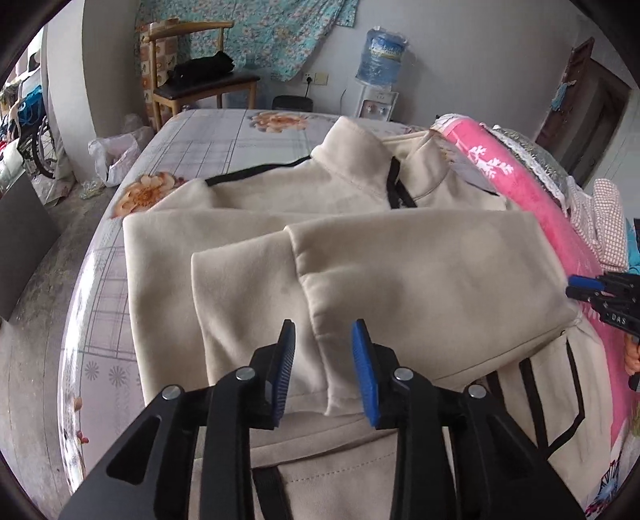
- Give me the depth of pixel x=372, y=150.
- 232 millimetres.
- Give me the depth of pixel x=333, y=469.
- 104 millimetres.
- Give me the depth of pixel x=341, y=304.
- 147 millimetres.
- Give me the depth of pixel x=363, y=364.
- 87 millimetres.
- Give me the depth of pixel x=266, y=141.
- 302 millimetres.
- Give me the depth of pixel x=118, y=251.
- 162 millimetres.
